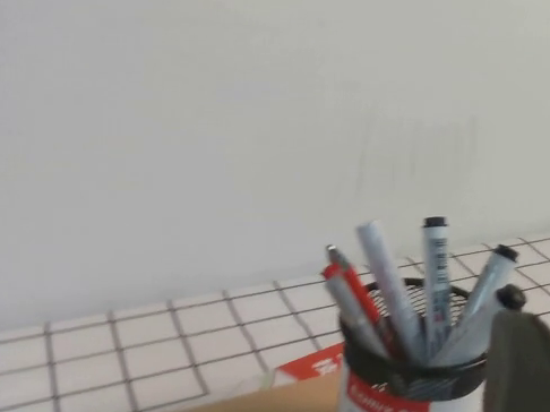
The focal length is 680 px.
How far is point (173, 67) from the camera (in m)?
0.488
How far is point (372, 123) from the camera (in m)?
0.583
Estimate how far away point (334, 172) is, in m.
0.587
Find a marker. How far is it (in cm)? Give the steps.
Position in the image: (404, 320)
Opposite edges: (366, 223), (421, 363)
Size in pixels = √((421 - 366)² + (363 - 223)²) = 150 px
True size ≈ 7.7 cm
Distance = focal length · true size / size in pixels = 680 · 7.7 / 150 = 34.9 cm
